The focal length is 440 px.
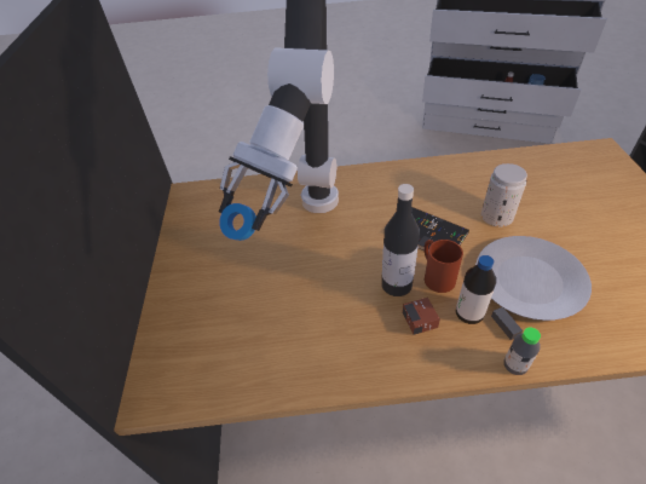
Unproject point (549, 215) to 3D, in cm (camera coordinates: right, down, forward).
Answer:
(62.6, -7.2, 120.9)

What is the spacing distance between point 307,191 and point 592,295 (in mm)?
778

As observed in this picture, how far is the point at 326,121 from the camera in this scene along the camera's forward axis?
113.0 cm

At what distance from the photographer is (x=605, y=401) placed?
164.9cm

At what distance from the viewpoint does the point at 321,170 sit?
118.9 cm

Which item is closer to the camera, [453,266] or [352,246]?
[453,266]

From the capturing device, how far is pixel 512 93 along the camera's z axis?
241.0 cm

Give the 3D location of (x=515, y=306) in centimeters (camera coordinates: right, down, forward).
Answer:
(44.1, 14.8, 99.5)

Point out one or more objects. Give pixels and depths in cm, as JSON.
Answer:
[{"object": "bottle", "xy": [401, 246], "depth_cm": 92.7}, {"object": "jar", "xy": [503, 195], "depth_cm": 111.2}, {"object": "plate", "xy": [537, 277], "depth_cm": 106.0}, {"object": "box", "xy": [420, 316], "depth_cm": 96.8}]

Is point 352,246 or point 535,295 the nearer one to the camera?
point 535,295

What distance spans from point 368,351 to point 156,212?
72.3 centimetres

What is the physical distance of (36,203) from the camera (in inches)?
28.34

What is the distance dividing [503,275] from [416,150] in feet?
6.248

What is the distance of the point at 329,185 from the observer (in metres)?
1.208

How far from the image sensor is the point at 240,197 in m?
1.350

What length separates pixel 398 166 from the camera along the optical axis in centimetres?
140.8

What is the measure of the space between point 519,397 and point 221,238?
1294mm

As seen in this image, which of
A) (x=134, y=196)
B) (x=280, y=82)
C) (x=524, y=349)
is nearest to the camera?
(x=280, y=82)
